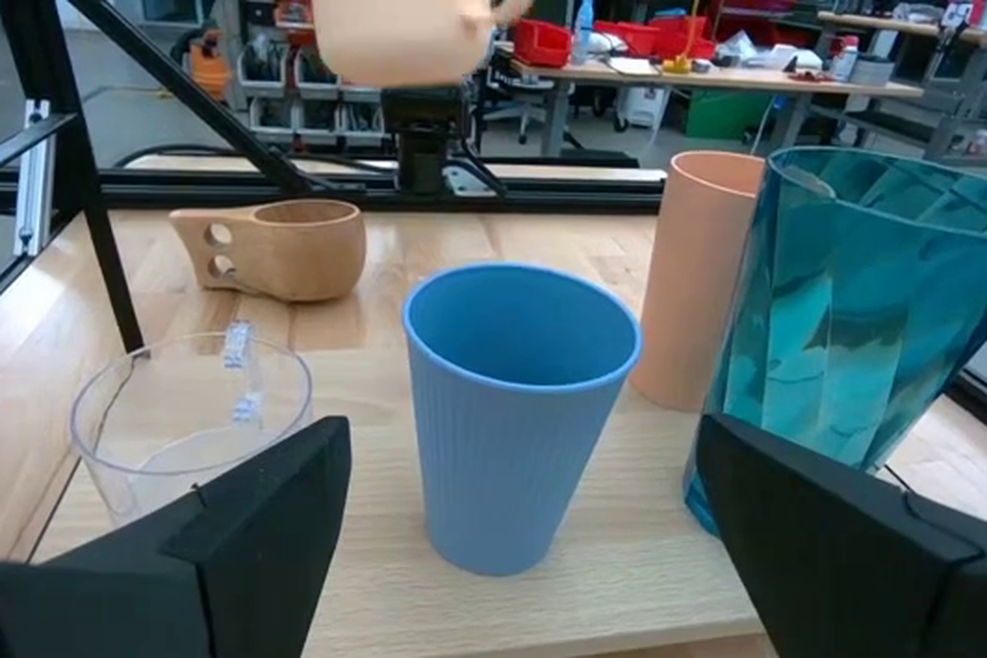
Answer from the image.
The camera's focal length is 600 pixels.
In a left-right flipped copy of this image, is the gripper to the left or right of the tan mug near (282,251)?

left

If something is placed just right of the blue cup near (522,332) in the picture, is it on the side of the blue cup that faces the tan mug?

no

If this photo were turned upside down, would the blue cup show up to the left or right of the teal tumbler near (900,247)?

right

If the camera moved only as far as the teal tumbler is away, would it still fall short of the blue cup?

yes

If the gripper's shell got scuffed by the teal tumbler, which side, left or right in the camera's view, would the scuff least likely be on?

left

